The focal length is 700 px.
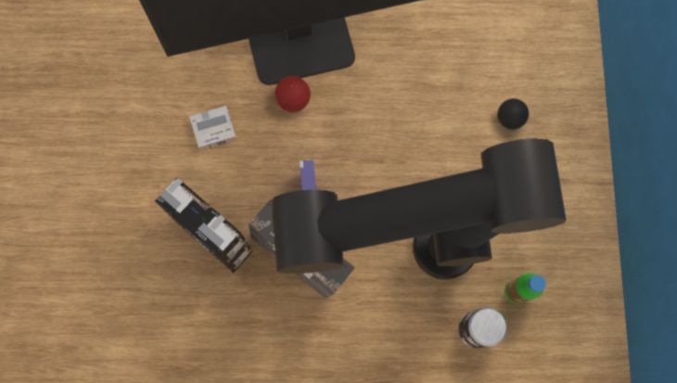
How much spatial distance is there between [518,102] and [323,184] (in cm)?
44.7

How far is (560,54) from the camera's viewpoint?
1580mm

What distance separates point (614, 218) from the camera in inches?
58.71

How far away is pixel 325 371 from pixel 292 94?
0.57m

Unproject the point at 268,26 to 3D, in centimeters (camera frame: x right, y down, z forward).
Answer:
(-14.4, -33.9, 145.5)

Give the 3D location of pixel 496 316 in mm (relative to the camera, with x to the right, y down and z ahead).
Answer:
(299, 237, 1326)

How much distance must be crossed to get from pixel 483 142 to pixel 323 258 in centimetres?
64.0

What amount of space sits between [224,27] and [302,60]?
20.6 centimetres

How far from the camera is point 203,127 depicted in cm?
148.9

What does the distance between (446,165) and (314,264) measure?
0.57 metres

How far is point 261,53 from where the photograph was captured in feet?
5.09

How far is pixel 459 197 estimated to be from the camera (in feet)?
3.17

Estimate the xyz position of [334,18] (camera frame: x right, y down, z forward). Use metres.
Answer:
(-0.009, -0.367, 1.494)

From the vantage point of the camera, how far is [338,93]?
1544 millimetres

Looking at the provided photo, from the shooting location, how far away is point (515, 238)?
1.48m

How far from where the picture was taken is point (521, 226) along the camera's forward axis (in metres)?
0.96

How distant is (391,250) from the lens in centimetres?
146.3

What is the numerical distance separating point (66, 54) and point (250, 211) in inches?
21.26
